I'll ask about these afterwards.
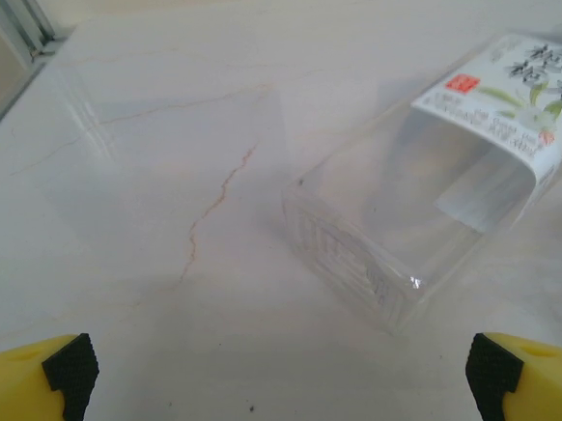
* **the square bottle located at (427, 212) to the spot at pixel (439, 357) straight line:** 0.07 meters
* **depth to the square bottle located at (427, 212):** 0.19 meters
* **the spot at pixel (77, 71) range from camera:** 0.32 meters
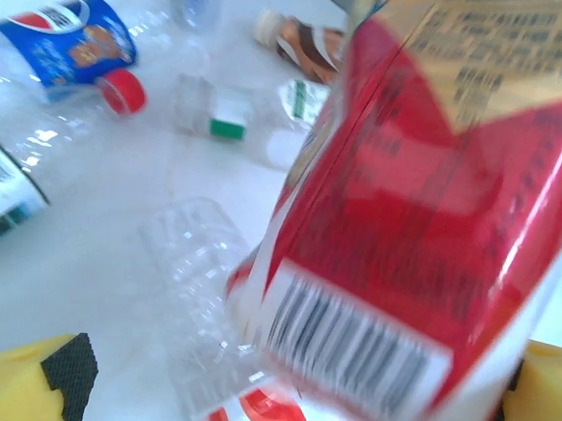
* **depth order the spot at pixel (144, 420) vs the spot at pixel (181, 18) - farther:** the spot at pixel (181, 18)
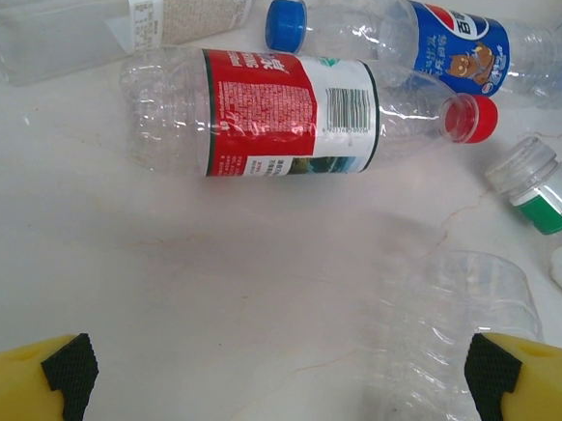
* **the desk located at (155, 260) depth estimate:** 0.19 meters
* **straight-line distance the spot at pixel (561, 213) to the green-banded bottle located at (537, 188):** 0.02 meters
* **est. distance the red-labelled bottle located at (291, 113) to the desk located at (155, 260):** 0.10 meters
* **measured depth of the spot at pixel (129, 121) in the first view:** 0.27 meters
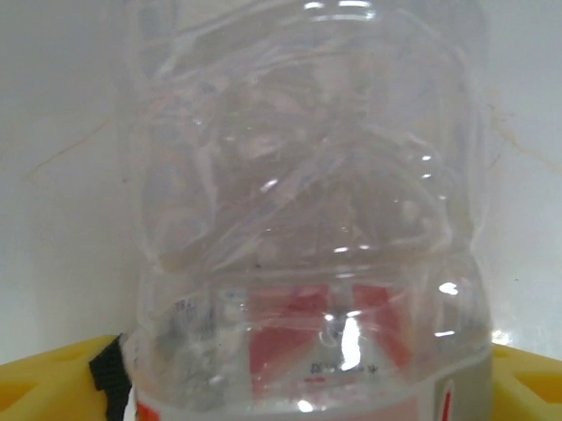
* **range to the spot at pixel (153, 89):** 0.10 meters
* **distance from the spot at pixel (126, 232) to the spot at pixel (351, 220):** 0.06 meters
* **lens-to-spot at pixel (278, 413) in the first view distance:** 0.14 meters
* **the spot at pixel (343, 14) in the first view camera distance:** 0.33 meters
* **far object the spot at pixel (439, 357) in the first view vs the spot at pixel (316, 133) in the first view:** the spot at pixel (316, 133) in the first view
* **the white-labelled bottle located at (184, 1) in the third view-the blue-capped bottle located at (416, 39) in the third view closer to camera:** the white-labelled bottle
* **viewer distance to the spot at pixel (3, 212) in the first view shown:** 0.22 meters
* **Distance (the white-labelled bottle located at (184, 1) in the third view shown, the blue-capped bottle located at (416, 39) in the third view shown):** 0.15 meters
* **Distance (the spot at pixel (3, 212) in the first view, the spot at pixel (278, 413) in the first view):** 0.20 meters
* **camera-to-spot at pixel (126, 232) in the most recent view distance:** 0.11 meters
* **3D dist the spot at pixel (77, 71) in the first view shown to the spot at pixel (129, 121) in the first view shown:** 0.11 meters
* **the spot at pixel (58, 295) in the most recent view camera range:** 0.11 meters
